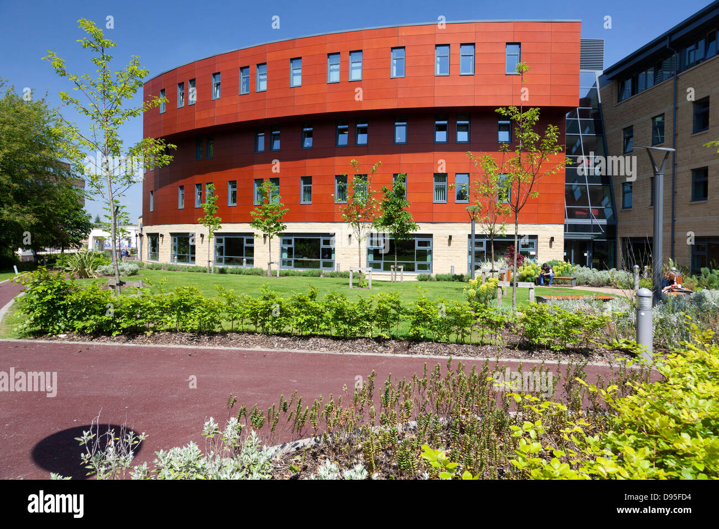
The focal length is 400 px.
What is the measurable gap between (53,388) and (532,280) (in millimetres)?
22927

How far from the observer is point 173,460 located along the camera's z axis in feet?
9.72

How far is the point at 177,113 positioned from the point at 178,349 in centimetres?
3351

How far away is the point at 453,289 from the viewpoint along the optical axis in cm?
2016

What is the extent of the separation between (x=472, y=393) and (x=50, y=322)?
9.73 meters

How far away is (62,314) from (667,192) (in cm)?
3237

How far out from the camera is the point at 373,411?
402 centimetres

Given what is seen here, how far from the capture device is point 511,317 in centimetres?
895

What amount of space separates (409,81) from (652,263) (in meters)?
20.9

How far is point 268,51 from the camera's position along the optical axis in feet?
102

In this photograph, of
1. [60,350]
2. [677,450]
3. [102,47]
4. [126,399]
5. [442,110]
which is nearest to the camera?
[677,450]

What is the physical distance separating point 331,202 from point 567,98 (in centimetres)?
1782

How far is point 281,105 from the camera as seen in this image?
3077cm

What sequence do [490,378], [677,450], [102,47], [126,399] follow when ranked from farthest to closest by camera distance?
1. [102,47]
2. [126,399]
3. [490,378]
4. [677,450]

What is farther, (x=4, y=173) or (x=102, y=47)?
(x=4, y=173)

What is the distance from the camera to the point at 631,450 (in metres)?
2.19

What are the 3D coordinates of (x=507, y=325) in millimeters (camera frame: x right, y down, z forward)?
(3783, 1549, 10156)

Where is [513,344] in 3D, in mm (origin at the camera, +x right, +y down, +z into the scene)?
(3417, 1773, 8812)

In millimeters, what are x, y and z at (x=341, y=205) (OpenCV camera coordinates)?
(-1372, -4540, 30328)

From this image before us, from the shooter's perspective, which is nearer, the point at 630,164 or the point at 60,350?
the point at 60,350

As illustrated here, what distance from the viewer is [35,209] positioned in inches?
1329

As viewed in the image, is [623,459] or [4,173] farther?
[4,173]
